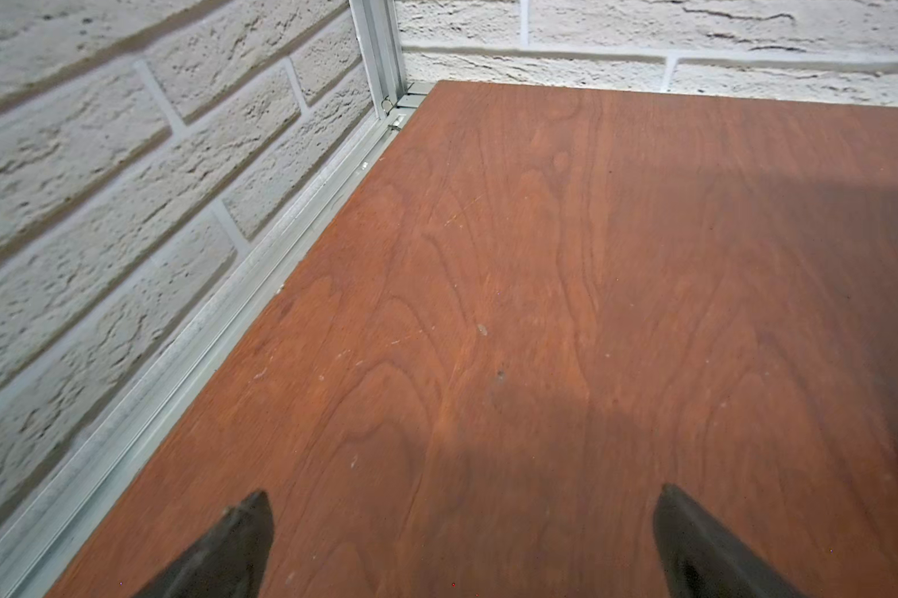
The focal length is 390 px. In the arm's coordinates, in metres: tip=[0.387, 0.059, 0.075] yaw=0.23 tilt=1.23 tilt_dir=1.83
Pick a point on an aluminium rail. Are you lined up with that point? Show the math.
Aluminium rail: pixel (235, 309)
Spot straight below the gripper: (483, 561)
Gap right in the picture ≈ -0.166 m
Gap up in the picture ≈ 0.142 m
Picture right, in the arm's axes = (cos(yaw), sin(yaw)) = (cos(0.23), sin(0.23)) = (0.974, 0.228)
Picture up, in the arm's axes = (-sin(yaw), cos(yaw)) = (-0.228, 0.974)
Move = gap right * picture right + gap up * picture up = -0.166 * (0.974, 0.228) + 0.142 * (-0.228, 0.974) = (-0.194, 0.100) m
Target = tip + move = (0.387, 0.059) + (-0.194, 0.100) = (0.193, 0.159) m
Length of the move = sqrt((-0.194)^2 + 0.100^2) = 0.218 m
Lined up (within 0.02 m)? 0.218 >= 0.02, so no
